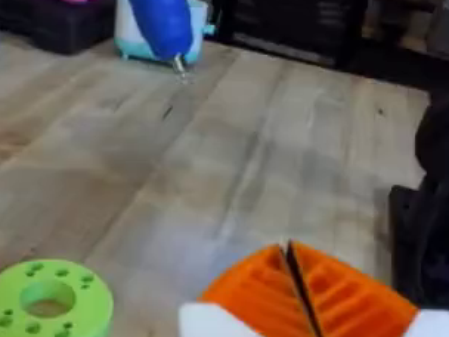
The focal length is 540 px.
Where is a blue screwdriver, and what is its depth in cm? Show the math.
Pixel: (163, 16)
Edge pixels: (139, 27), (189, 10)
Size in the image = √((189 − 139)² + (27 − 10)²) = 53 px
Physical size ≈ 4.2 cm
Distance = focal length × physical size ÷ size in the image = 540 × 4.2 ÷ 53 = 42.8 cm
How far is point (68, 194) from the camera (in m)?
0.509
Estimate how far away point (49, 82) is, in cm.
72.1
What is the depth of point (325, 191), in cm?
57.6
